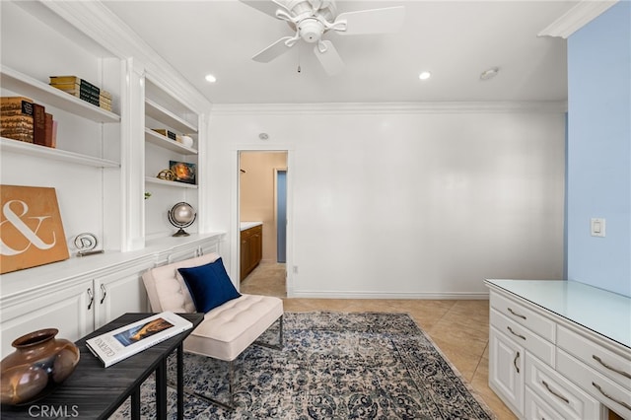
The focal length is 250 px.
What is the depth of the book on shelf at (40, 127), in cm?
146.9
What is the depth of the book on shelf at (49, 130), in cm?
152.8
